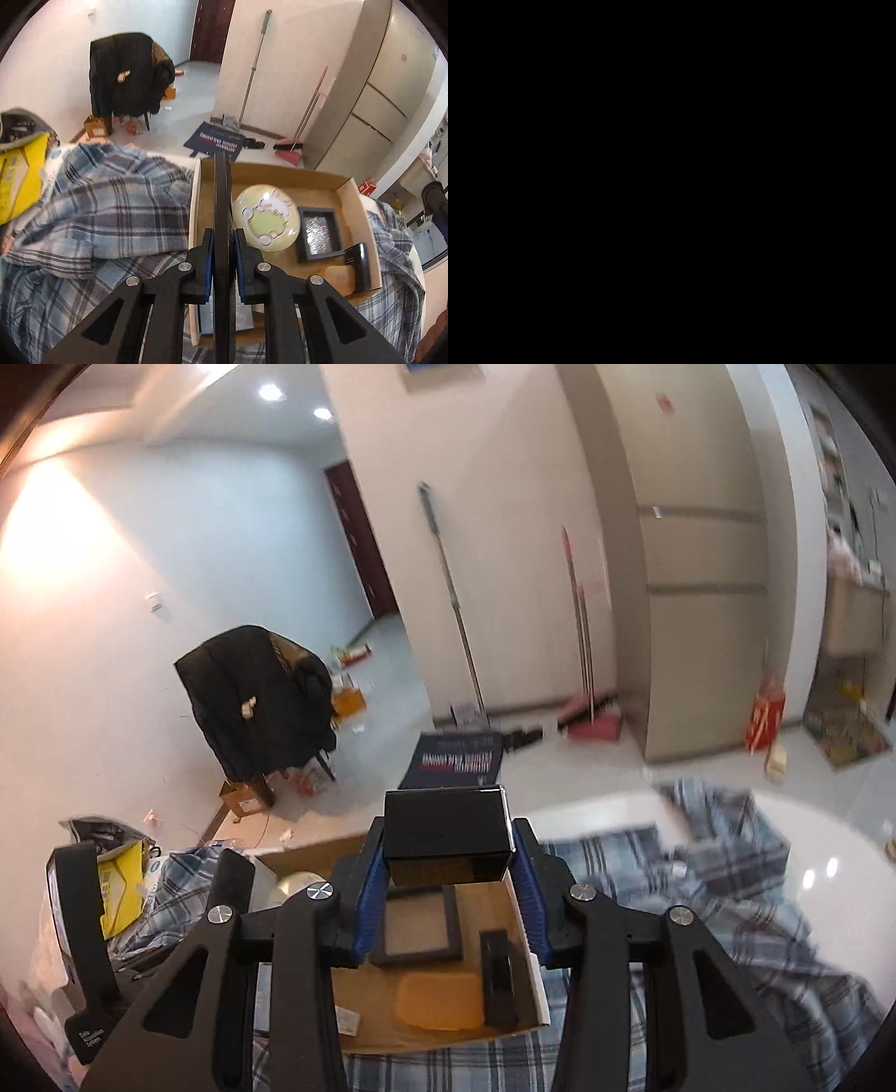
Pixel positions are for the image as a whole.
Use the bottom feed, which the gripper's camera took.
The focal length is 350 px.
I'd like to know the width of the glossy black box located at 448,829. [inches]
~1.5 in
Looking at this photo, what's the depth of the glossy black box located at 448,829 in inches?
~4.1 in
